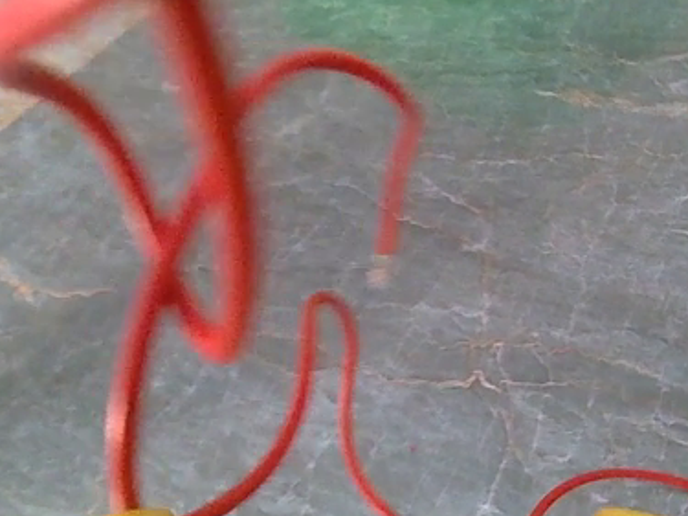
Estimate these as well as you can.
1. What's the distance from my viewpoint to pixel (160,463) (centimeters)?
31.7 cm.
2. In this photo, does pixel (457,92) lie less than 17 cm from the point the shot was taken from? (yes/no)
No.
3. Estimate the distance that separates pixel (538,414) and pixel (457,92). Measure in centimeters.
19.8 cm.
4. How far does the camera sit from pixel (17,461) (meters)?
0.349 m.
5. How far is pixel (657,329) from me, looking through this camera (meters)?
0.268 m.
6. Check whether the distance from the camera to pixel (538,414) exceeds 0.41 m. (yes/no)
No.
